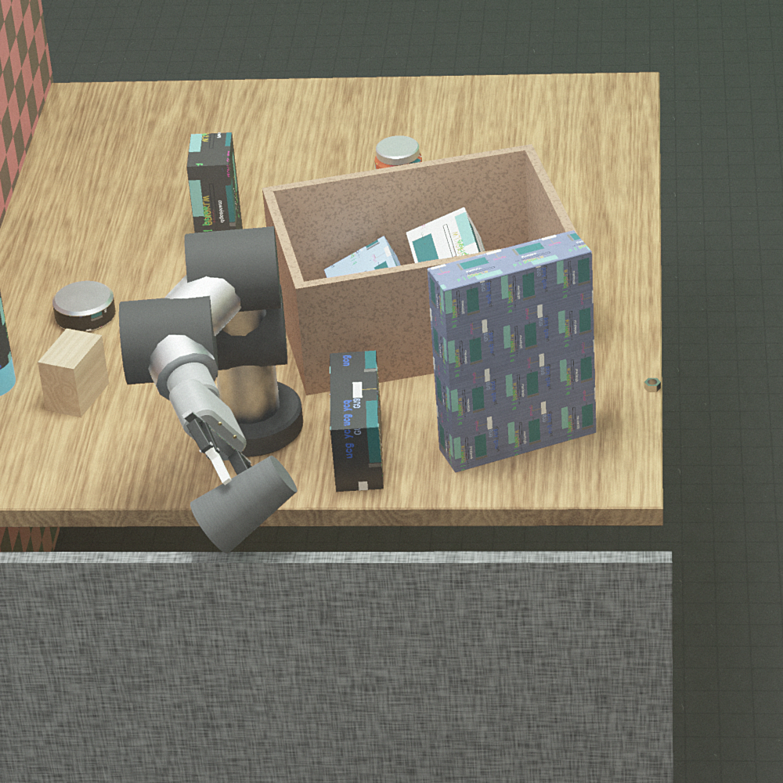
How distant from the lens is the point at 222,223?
388.8 centimetres

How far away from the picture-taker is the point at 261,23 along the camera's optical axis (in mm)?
5786

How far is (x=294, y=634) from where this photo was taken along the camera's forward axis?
324.1 centimetres

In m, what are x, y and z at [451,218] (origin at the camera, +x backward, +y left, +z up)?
(-3.765, -0.082, 0.236)

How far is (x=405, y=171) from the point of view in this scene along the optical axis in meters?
3.775

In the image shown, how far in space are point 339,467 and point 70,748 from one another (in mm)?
480

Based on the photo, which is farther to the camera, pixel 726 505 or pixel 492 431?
pixel 726 505

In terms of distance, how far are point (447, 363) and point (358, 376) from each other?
0.158 m

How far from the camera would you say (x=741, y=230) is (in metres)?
5.017

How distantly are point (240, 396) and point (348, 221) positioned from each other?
393 millimetres

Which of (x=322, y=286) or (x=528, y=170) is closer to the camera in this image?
(x=322, y=286)

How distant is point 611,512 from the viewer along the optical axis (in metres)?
3.417

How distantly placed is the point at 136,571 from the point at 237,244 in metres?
0.439

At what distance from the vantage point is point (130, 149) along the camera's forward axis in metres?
4.201

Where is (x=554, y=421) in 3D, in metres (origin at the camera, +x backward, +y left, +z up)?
(-3.504, -0.208, -0.038)

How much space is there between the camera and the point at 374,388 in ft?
11.421

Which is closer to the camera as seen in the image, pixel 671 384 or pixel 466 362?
pixel 466 362
